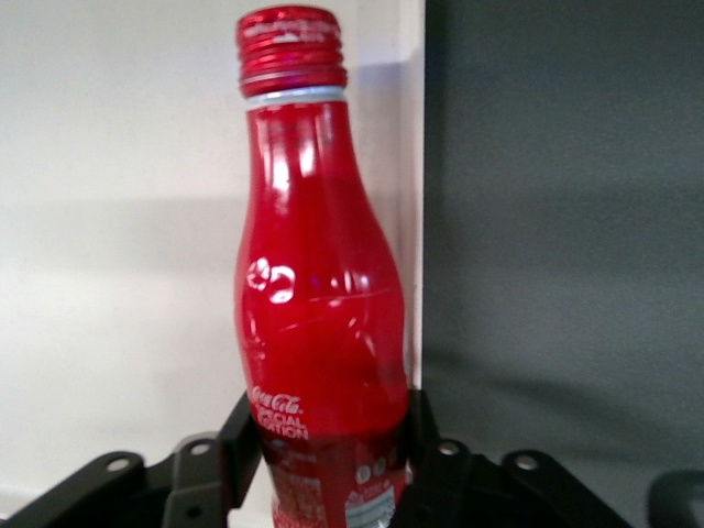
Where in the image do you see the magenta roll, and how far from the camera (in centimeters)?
No magenta roll visible
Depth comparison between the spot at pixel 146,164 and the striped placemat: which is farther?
Not in frame
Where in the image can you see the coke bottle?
319,331
